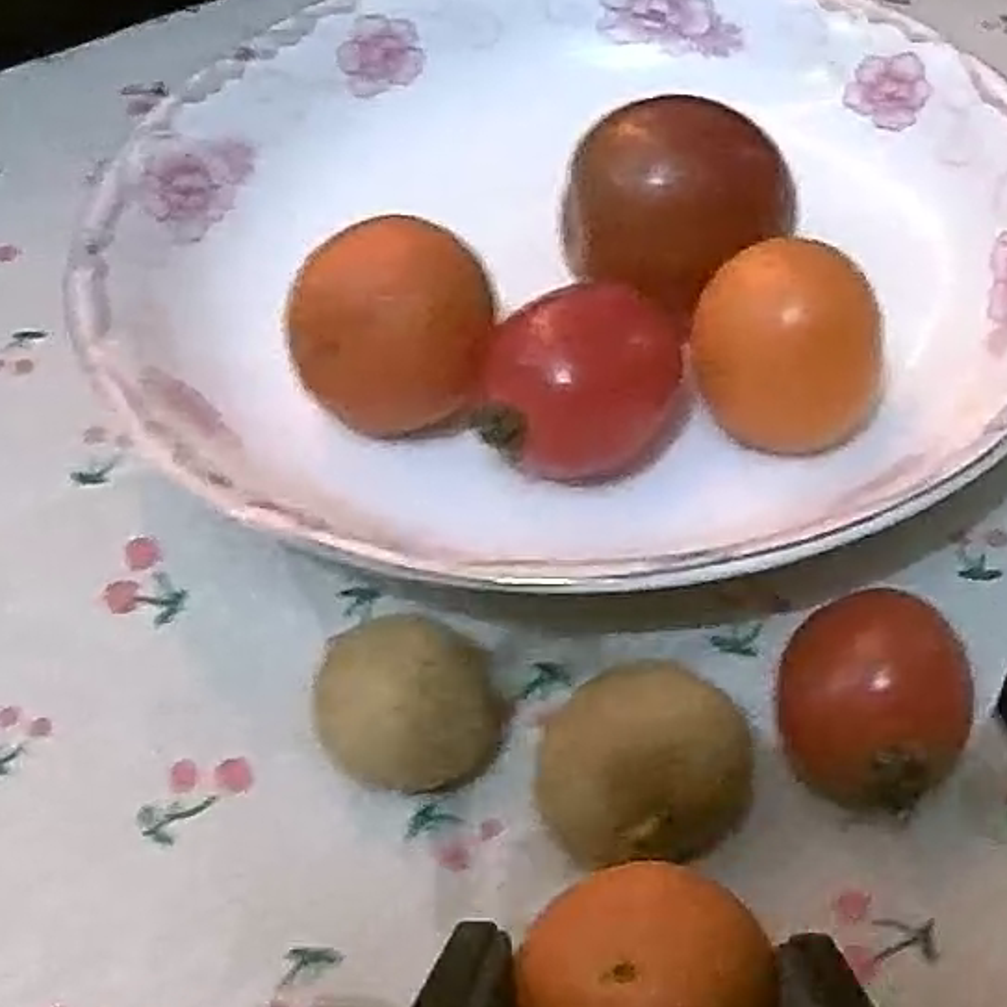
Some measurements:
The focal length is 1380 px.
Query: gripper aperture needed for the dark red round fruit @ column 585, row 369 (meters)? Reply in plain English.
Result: From the image, the width of the dark red round fruit @ column 585, row 369 is estimated at 0.031 meters.
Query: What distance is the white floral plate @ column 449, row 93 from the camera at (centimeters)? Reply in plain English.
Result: Looking through the camera, the white floral plate @ column 449, row 93 is about 27.9 centimeters away.
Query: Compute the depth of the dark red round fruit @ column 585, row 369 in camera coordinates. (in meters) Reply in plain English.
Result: The dark red round fruit @ column 585, row 369 is at a depth of 0.207 meters.
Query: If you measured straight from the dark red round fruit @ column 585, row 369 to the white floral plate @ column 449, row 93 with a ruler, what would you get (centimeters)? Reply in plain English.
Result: The actual distance between the dark red round fruit @ column 585, row 369 and the white floral plate @ column 449, row 93 is close to 11.1 centimeters.
